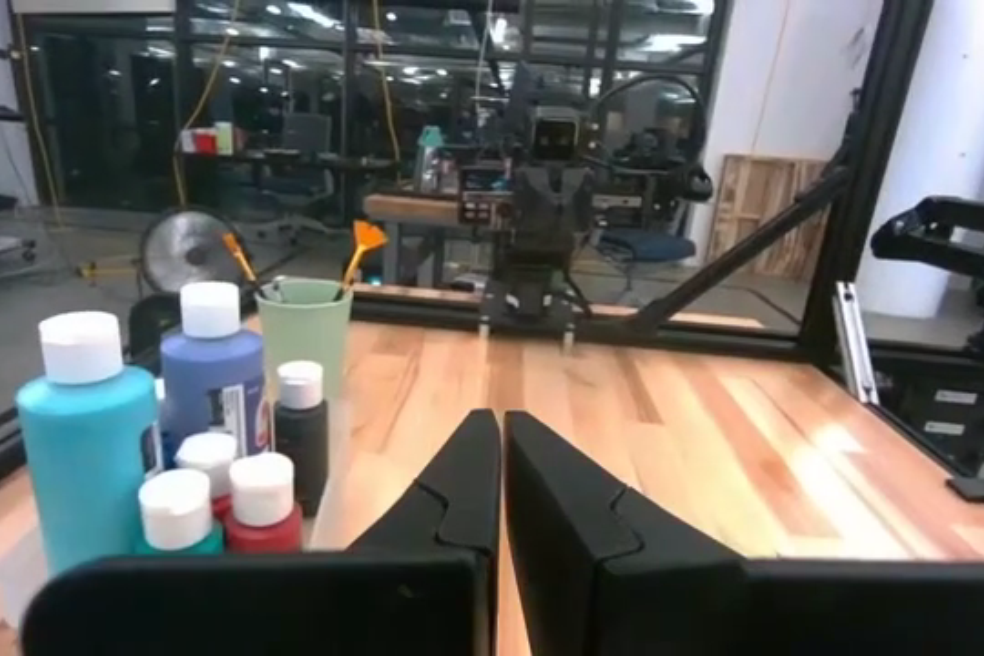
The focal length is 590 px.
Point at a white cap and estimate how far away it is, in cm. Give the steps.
Position in the image: (81, 339)
Edges: (76, 312), (87, 384)
Size in pixels = √((87 - 76)² + (384 - 312)²) = 73 px
Real size ≈ 3.0 cm
Depth = focal length × real size / size in pixels = 590 × 3.0 / 73 = 24.2 cm
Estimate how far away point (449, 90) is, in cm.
383.4
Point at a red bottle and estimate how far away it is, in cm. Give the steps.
Position in the image: (263, 522)
Edges: (232, 502), (296, 502)
Size in pixels = 296 - 232 = 64 px
Real size ≈ 2.7 cm
Depth = focal length × real size / size in pixels = 590 × 2.7 / 64 = 24.9 cm
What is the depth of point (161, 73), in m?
4.08
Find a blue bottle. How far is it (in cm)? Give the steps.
Position in the image: (210, 356)
Edges: (205, 284), (218, 431)
Size in pixels = √((218 - 205)² + (431 - 284)²) = 148 px
Real size ≈ 7.4 cm
Depth = focal length × real size / size in pixels = 590 × 7.4 / 148 = 29.5 cm
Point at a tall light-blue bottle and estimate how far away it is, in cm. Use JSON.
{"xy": [88, 403], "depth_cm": 22.6}
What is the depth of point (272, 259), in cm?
362.7
